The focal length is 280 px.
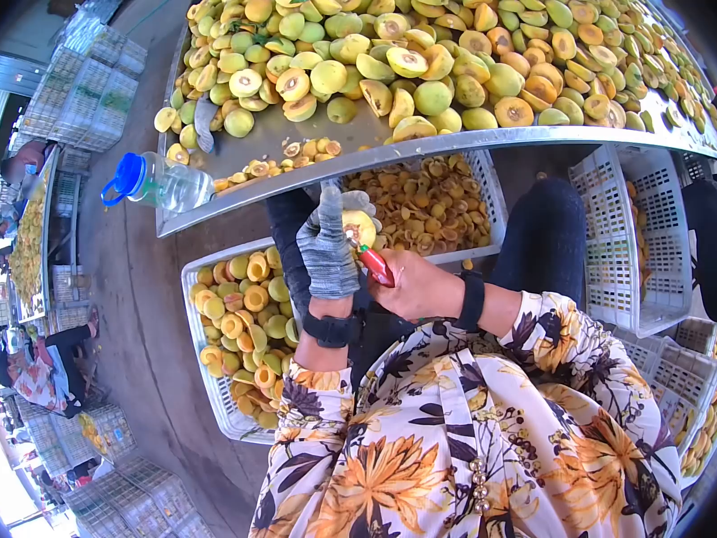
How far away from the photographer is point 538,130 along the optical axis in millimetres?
317

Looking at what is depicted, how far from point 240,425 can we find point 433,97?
0.922m

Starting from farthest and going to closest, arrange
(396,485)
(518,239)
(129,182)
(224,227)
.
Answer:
1. (224,227)
2. (518,239)
3. (129,182)
4. (396,485)

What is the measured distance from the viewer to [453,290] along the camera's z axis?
10.20 inches

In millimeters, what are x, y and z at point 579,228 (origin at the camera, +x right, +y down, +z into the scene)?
(337, -65, 318)

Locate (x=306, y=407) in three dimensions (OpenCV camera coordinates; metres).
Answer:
(-0.059, 0.160, 0.286)

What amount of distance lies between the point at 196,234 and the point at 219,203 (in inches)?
26.06

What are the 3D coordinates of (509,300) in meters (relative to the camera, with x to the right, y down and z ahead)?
(0.153, 0.031, 0.249)

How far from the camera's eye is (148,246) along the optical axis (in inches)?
39.95

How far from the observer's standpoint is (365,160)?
1.232ft

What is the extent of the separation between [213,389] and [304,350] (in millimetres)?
545

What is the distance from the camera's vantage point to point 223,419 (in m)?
0.643

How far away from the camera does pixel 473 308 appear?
0.254 metres

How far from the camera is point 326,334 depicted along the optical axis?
11.63 inches

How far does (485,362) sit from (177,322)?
1175 mm

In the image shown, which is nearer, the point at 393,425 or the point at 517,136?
the point at 393,425

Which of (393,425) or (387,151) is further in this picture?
(387,151)

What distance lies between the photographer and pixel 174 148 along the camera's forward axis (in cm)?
46.0

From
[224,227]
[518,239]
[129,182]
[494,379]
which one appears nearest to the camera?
[494,379]

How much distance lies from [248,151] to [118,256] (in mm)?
1208

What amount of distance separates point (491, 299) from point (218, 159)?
1.847 ft

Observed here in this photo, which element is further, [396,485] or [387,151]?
[387,151]

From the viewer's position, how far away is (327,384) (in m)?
0.301
